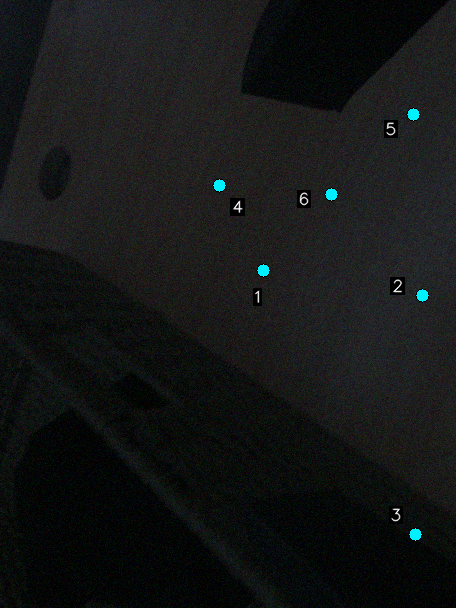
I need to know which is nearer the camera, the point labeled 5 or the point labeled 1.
The point labeled 5
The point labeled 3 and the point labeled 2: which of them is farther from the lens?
The point labeled 2
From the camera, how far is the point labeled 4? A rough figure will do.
283 millimeters
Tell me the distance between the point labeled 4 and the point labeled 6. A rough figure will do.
80 millimeters
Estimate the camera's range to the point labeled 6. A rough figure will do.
239 millimeters
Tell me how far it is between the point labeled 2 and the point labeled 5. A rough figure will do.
93 millimeters
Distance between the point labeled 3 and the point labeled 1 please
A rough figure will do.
160 millimeters
